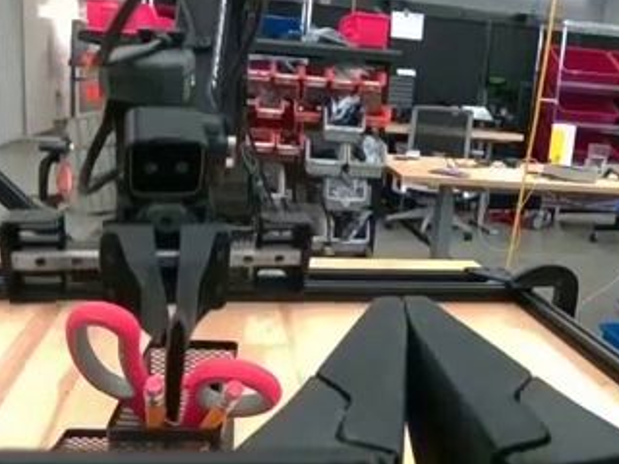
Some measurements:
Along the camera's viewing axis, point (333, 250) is 2.28 m out.
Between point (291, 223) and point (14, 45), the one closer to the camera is point (291, 223).
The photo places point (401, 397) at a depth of 0.07 m.
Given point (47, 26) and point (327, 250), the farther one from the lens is point (47, 26).
